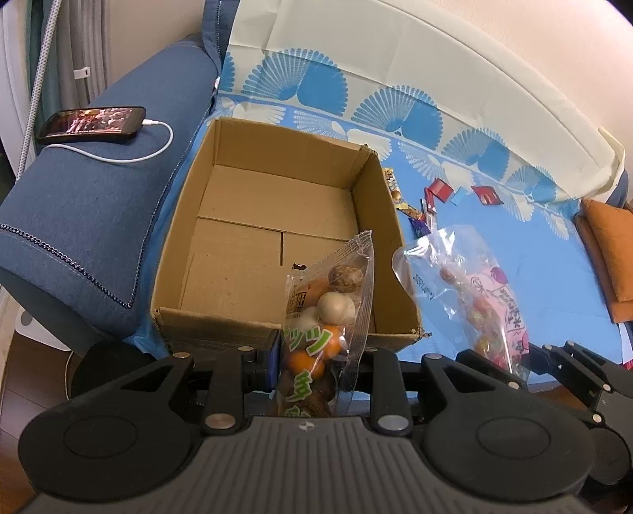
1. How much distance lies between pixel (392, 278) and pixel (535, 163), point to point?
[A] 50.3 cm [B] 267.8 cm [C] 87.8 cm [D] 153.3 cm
[C]
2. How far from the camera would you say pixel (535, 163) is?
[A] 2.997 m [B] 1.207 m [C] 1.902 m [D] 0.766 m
[D]
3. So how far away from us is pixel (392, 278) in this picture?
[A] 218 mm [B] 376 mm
[B]
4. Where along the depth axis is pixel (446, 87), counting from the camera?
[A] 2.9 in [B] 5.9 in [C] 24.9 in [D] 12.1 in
[C]
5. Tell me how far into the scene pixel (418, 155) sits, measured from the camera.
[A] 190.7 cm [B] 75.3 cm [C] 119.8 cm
[B]
